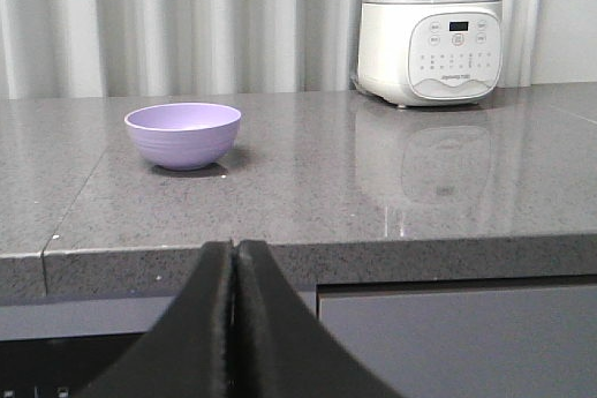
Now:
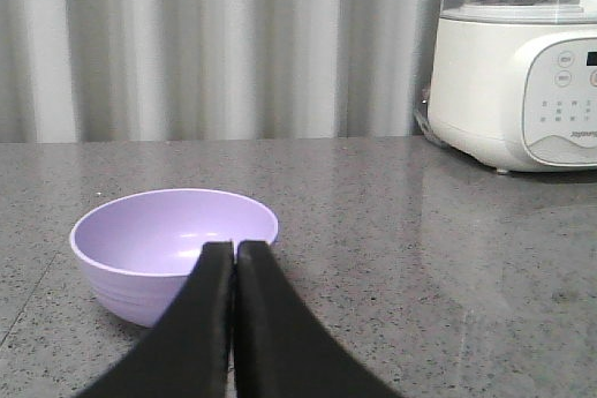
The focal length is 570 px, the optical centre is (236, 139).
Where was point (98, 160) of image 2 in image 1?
[122, 106]
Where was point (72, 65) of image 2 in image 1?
[99, 39]
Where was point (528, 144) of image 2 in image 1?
[413, 85]
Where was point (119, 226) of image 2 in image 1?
[149, 122]
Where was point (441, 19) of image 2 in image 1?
[363, 3]
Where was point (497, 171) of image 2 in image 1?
[398, 107]
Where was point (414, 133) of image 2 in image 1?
[351, 88]
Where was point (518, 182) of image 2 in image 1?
[412, 114]
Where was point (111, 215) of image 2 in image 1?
[144, 115]
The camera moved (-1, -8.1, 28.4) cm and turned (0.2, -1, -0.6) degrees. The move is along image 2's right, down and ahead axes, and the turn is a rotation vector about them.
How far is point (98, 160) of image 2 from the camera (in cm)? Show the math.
Same point in image 1: (122, 106)
Lens distortion: small
With the camera's turn undone = (122, 106) rotated by (-0.2, 1, 0.6) degrees = (133, 107)
Parallax in y = 107 - 160 = -53 px
Pixels from centre = 107 - 139 = -32 px
Depth = (focal length * move down - pixels from centre * move ahead) / parallax = (570 * (-8.1) - (-32) * 28.4) / (-53) = (-4617 - (-908.8)) / (-53) = -3708.2 / (-53) = 70.0 cm
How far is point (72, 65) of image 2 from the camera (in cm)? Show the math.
Same point in image 1: (99, 39)
Lens distortion: small
With the camera's turn undone = (99, 39) rotated by (-0.2, 1, 0.6) degrees = (111, 40)
Parallax in x = 111 - 72 = 39 px
Pixels from centre = 111 - 236 = -125 px
Depth = (focal length * move right - pixels from centre * move ahead) / parallax = (570 * (-1) - (-125) * 28.4) / 39 = (-570 - (-3550)) / 39 = 2980 / 39 = 76.4 cm
